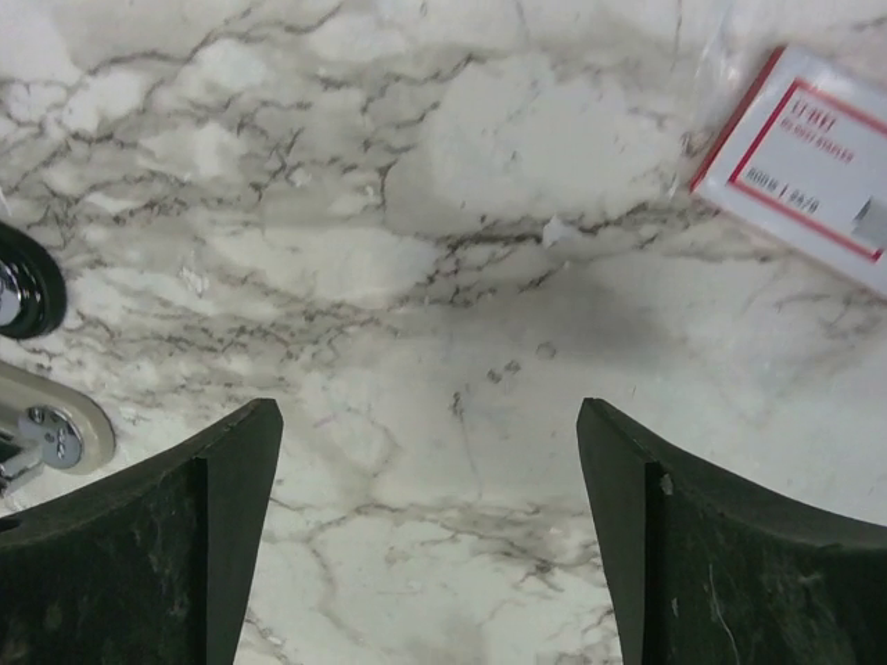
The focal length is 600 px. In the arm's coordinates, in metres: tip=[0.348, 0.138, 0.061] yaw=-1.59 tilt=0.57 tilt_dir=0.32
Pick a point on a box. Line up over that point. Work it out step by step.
Box: at (862, 180)
Going straight down, the gripper lands at: (467, 347)
Offset right in the picture ~ 0.100 m
Offset up in the picture ~ 0.054 m
Picture right, in the arm's axes = (cos(yaw), sin(yaw)) = (cos(-1.59), sin(-1.59)) = (-0.019, -1.000)
Picture up, in the arm's axes = (-sin(yaw), cos(yaw)) = (1.000, -0.019)
Move = offset right * picture right + offset up * picture up = 0.100 * (-0.019, -1.000) + 0.054 * (1.000, -0.019) = (0.052, -0.101) m
New position = tip + move = (0.348, 0.138) + (0.052, -0.101) = (0.400, 0.037) m
Distance to move = sqrt(0.052**2 + (-0.101)**2) = 0.114 m
Already lined up (within 0.02 m)? 0.114 >= 0.02, so no
